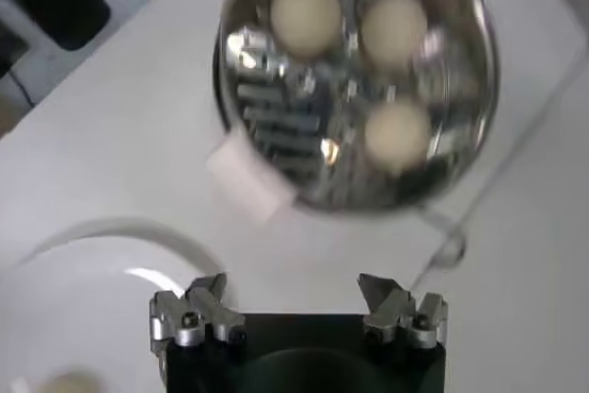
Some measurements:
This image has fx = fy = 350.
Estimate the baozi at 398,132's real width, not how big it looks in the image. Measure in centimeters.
6.9 centimeters
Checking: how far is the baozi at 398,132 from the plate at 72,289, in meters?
0.449 meters
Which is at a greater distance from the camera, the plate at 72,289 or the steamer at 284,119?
the plate
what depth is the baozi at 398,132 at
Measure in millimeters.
371 millimeters
